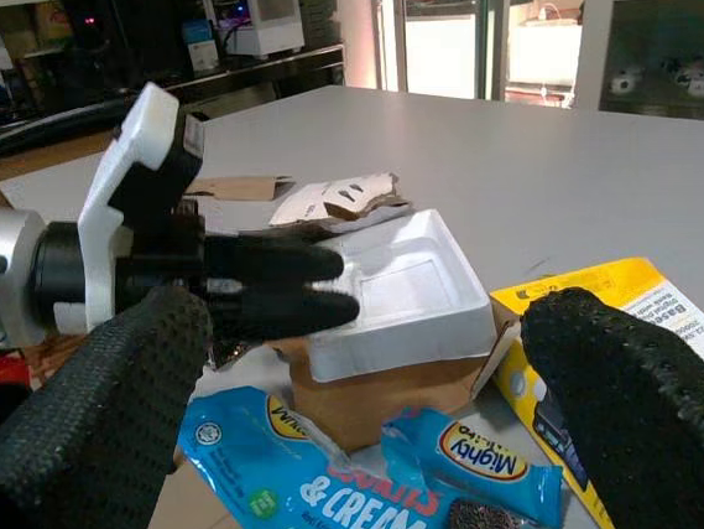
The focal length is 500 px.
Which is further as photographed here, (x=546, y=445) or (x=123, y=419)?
(x=546, y=445)

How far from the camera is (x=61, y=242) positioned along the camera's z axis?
20.3 cm

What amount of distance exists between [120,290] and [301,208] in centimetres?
25.9

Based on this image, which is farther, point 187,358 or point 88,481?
point 187,358

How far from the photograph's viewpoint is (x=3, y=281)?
18.9 cm

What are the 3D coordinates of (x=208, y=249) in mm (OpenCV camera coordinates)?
(-65, -7, 222)

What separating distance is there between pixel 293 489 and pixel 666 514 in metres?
0.157

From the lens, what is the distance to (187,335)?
0.088 metres

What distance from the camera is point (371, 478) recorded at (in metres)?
0.204

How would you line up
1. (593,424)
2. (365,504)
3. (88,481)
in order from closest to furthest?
(88,481)
(593,424)
(365,504)

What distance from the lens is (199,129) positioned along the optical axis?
180 mm

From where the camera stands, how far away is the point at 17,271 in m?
0.192

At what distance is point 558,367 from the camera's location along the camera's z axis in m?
0.092

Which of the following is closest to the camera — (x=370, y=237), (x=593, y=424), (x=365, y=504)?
(x=593, y=424)

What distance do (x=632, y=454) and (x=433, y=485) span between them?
0.497 ft

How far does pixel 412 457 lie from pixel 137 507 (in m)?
0.170

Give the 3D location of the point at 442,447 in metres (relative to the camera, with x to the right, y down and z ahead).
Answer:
(0.040, 0.081, 0.221)

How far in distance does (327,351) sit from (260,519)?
3.16 inches

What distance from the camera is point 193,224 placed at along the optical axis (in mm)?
219

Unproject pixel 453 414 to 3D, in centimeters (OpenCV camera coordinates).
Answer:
(5.1, 7.6, 25.2)

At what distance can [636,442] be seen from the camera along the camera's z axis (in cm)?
7.0

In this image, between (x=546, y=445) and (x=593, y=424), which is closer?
(x=593, y=424)
